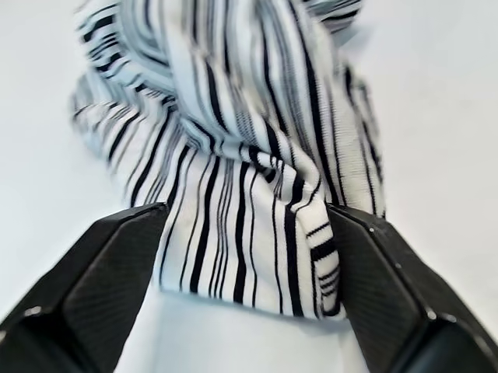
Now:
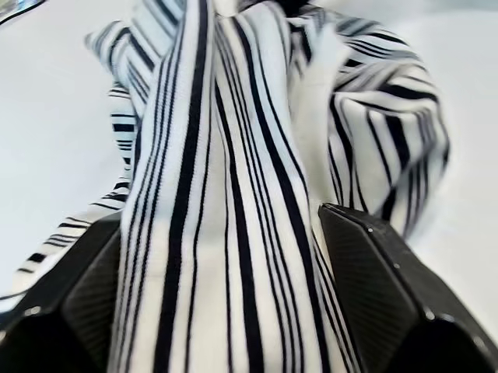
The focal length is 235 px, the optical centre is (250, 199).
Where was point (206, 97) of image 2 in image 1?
moved
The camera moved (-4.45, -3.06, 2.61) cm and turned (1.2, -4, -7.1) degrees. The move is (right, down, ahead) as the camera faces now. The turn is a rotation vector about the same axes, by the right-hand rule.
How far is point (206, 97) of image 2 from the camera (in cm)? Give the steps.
Match in image 1: it moved, so can't triangulate
Depth ≈ 9.6 cm
